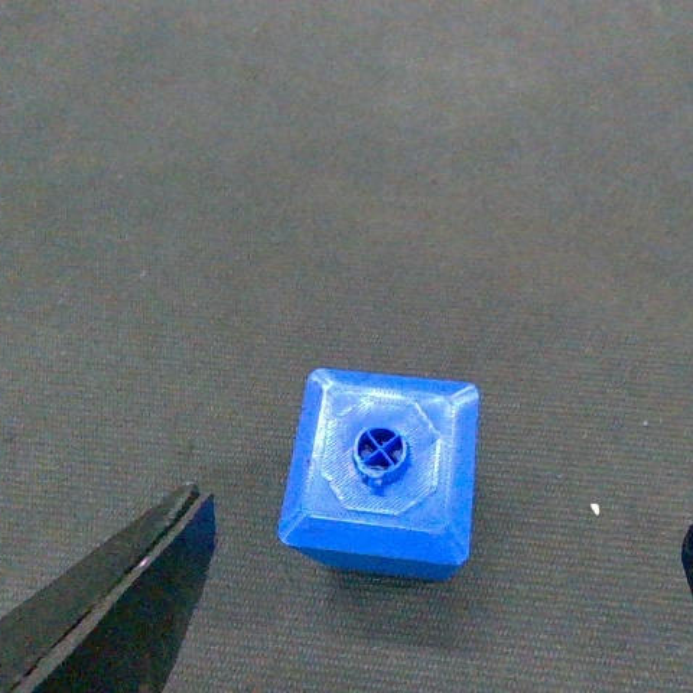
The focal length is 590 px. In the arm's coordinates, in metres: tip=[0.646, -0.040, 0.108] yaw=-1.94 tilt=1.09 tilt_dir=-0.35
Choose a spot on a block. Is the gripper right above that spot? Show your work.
Block: pixel (383, 474)
Spot straight below the gripper: (451, 544)
Offset right in the image ~ -0.014 m
Offset up in the image ~ 0.015 m
Image right, in the arm's axes = (cos(yaw), sin(yaw)) = (cos(-1.94), sin(-1.94)) = (-0.361, -0.933)
Image up, in the arm's axes = (-sin(yaw), cos(yaw)) = (0.933, -0.361)
Move = offset right * image right + offset up * image up = -0.014 * (-0.361, -0.933) + 0.015 * (0.933, -0.361) = (0.019, 0.008) m
Target = tip + move = (0.646, -0.040) + (0.019, 0.008) = (0.665, -0.032) m
Length of the move = sqrt(0.019**2 + 0.008**2) = 0.021 m
Lined up (within 0.02 m)? 0.021 >= 0.02, so no
